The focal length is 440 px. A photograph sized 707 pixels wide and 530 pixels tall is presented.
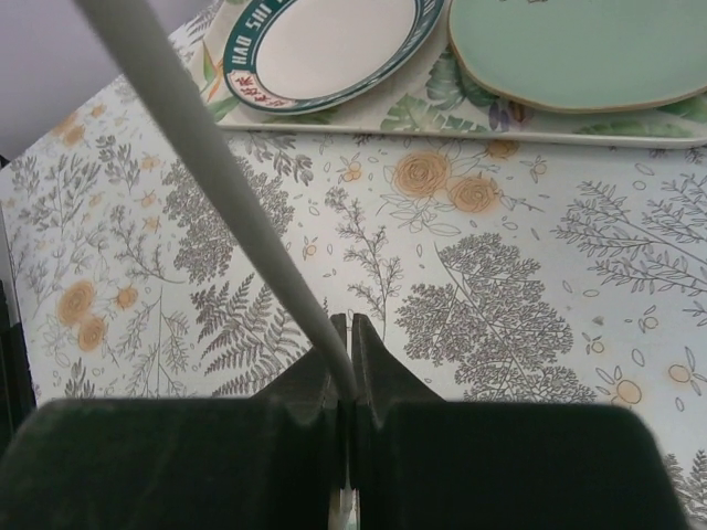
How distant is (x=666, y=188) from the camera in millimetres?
242

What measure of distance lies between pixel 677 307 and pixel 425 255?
134mm

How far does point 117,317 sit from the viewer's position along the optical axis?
341 millimetres

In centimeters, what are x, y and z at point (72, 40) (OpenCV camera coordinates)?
(-31.3, -25.5, 47.7)

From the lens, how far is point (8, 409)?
33.4cm

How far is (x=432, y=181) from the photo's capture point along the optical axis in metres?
0.296

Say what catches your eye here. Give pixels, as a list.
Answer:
- cord (211, 166)

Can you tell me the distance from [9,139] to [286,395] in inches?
24.48

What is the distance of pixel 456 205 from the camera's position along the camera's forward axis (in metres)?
0.282

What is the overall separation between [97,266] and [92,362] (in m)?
0.088

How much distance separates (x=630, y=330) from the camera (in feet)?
0.719

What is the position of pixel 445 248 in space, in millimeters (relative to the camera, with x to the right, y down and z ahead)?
(57, -13, 272)

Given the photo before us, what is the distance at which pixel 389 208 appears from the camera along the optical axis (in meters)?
0.298

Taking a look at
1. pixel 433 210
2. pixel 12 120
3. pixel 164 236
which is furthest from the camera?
pixel 12 120

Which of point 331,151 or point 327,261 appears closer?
point 327,261

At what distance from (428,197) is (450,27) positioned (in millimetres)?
125

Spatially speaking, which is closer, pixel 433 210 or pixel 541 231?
pixel 541 231

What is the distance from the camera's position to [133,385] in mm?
308
